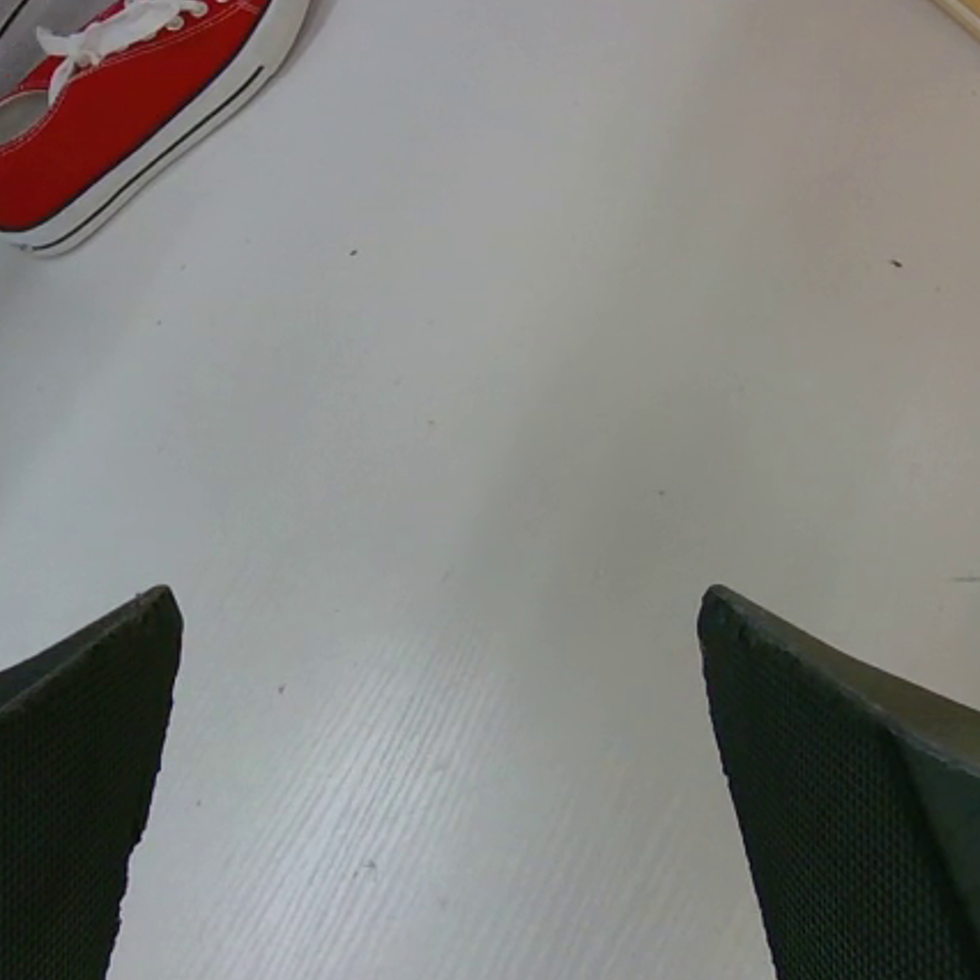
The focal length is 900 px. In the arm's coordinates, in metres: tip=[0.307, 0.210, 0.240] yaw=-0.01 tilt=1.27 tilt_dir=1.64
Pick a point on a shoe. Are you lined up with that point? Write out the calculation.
Shoe: at (132, 90)
Where the gripper would land if lowered straight down: (582, 751)
Offset right in the picture ≈ -0.213 m
Offset up in the picture ≈ 0.343 m
Picture right, in the arm's axes = (cos(yaw), sin(yaw)) = (cos(-0.01), sin(-0.01)) = (1.000, -0.010)
Picture up, in the arm's axes = (-sin(yaw), cos(yaw)) = (0.010, 1.000)
Move = offset right × picture right + offset up × picture up = -0.213 × (1.000, -0.010) + 0.343 × (0.010, 1.000) = (-0.210, 0.345) m
Goal = tip + move = (0.307, 0.210) + (-0.210, 0.345) = (0.097, 0.555) m
Distance to move = √((-0.210)² + 0.345²) = 0.404 m
Lined up (within 0.02 m)? 0.404 ≥ 0.02, so no
